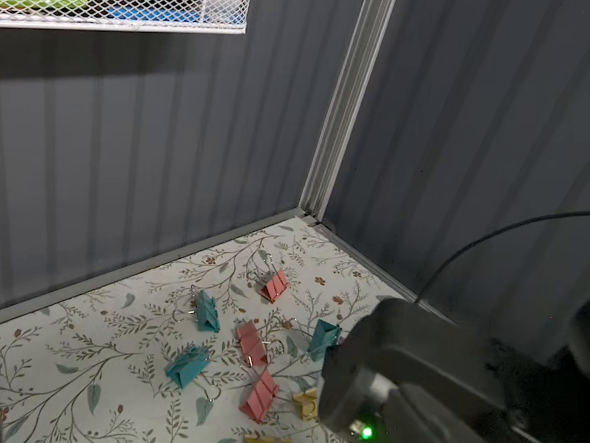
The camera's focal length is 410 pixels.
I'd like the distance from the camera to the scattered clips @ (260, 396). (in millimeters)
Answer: 475 millimeters
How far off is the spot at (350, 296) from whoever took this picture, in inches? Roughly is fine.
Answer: 27 inches
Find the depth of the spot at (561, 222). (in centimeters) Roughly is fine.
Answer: 65 centimeters
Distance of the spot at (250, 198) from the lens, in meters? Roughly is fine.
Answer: 0.75 meters
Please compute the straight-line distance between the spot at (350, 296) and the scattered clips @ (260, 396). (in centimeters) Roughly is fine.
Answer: 25 centimeters
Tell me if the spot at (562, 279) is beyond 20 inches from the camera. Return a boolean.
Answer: true
